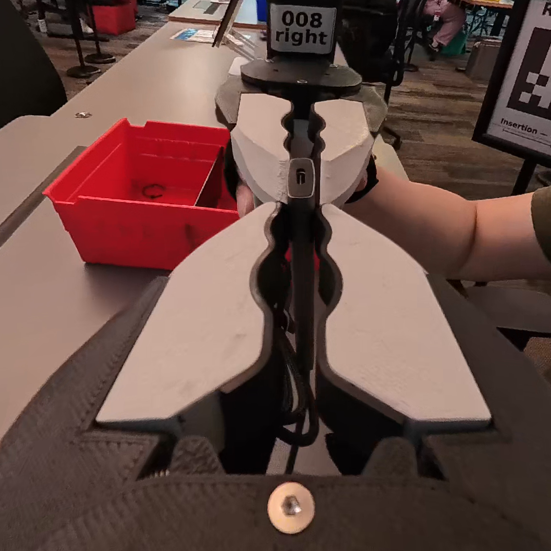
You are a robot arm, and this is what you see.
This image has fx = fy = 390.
Tell me how much more distant the surface at (44, 251) is than the surface at (182, 410). Give it in meters. No need to be exact. Leave out the unit.

0.43

Which sits closer to the camera, the grey-cased usb-c plug located at (301, 177) or the surface at (185, 434), in this frame?

surface at (185, 434)

When you look at this picture and think about how far things are from the camera, which would you say is nearer, the slim dark hub located at (302, 273) or the surface at (189, 115)?

slim dark hub located at (302, 273)

Which is nearest the camera out of the surface at (80, 388) and the surface at (506, 141)?

surface at (80, 388)

Q: distance between the surface at (80, 388) and the slim dark hub located at (302, 273) in meters? No need to be exact. Leave out the unit.

0.08

I want to know how far the surface at (339, 417) is from the camera. Give it in meters. No need to be exact. Leave out the unit.

0.08

